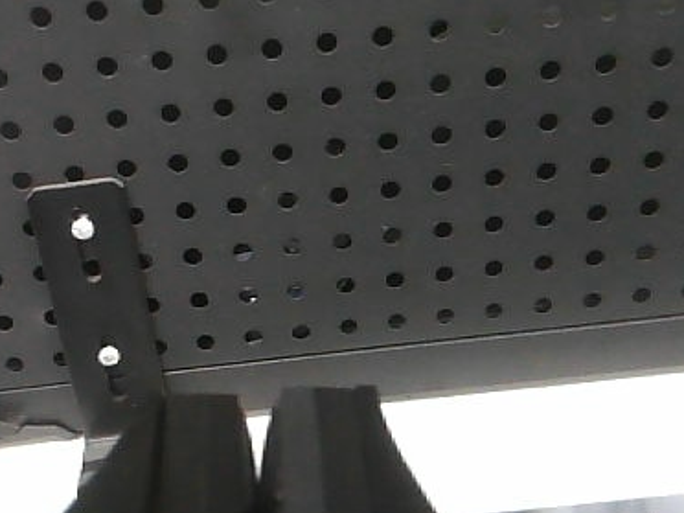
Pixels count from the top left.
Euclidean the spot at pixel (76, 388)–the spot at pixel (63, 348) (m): 0.016
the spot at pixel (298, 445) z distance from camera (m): 0.095
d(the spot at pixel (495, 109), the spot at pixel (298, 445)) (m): 0.197
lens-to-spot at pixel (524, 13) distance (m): 0.263
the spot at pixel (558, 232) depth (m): 0.296
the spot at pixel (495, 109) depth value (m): 0.275
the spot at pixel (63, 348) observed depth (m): 0.290
